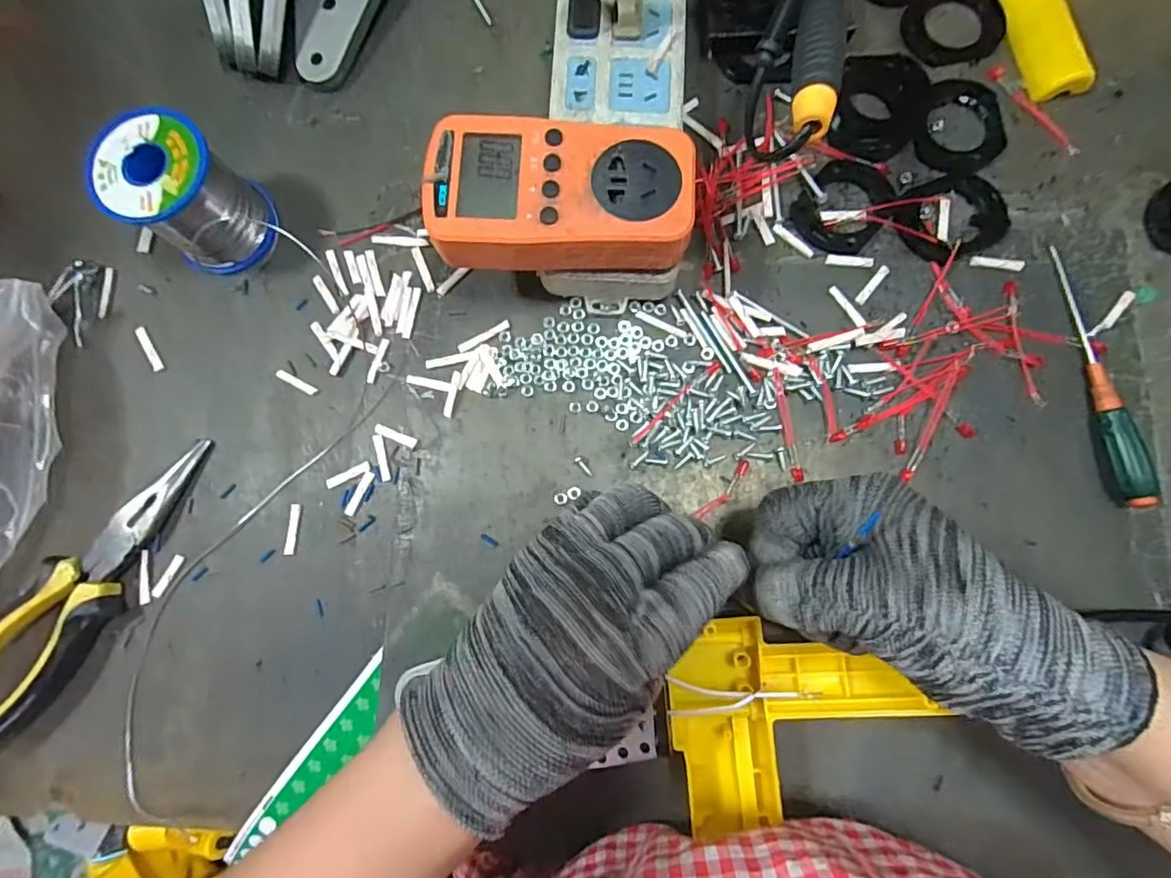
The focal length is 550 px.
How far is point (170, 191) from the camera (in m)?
0.291
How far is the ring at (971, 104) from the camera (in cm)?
32.8
